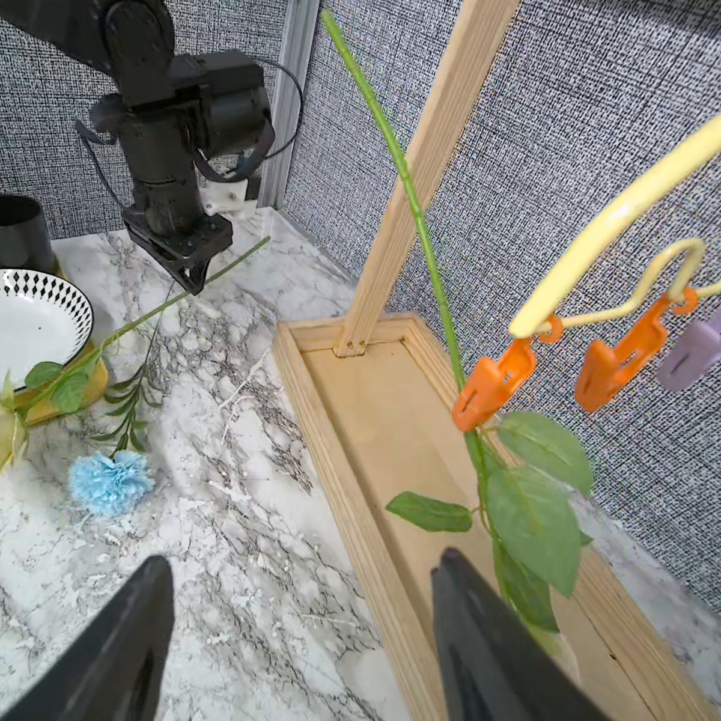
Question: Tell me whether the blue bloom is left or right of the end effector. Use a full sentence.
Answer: To bring the tool in line with the blue bloom, nudge it left.

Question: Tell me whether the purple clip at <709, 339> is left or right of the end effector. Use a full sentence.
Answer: To bring the tool in line with the purple clip at <709, 339>, nudge it right.

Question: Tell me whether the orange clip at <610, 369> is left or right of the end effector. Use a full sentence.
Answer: To bring the tool in line with the orange clip at <610, 369>, nudge it right.

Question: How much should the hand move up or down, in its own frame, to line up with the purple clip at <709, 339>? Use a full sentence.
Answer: In the tool frame, the purple clip at <709, 339>'s up/down displacement from the approach line is 0.2 inches up.

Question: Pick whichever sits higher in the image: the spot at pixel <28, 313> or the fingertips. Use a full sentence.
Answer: The spot at pixel <28, 313> is higher in the image.

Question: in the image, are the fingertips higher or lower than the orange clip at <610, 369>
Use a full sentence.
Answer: In the image, the fingertips appear lower than the orange clip at <610, 369>.

